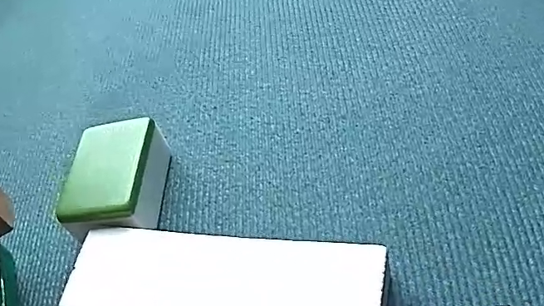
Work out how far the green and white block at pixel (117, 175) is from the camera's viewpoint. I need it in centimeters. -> 15.6
